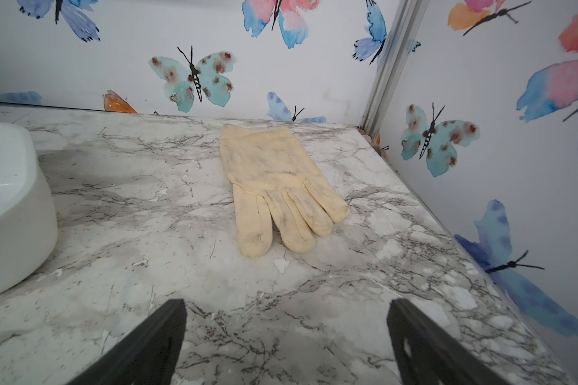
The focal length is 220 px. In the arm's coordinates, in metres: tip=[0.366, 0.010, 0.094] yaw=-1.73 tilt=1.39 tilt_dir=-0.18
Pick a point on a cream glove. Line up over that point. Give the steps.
Cream glove: at (278, 181)
Going straight down, the gripper lands at: (268, 378)
Error right in the image ≈ 0.003 m
Error up in the image ≈ 0.189 m
Image right, in the arm's axes = (cos(yaw), sin(yaw)) = (cos(-1.73), sin(-1.73)) = (-0.159, -0.987)
Image up, in the arm's axes = (-sin(yaw), cos(yaw)) = (0.987, -0.159)
Move = error right × image right + error up × image up = 0.003 × (-0.159, -0.987) + 0.189 × (0.987, -0.159) = (0.186, -0.033) m
New position = tip + move = (0.366, 0.010) + (0.186, -0.033) = (0.552, -0.023) m
Distance to move = √(0.186² + (-0.033)²) = 0.189 m
Already lined up (within 0.02 m)? 0.189 ≥ 0.02, so no
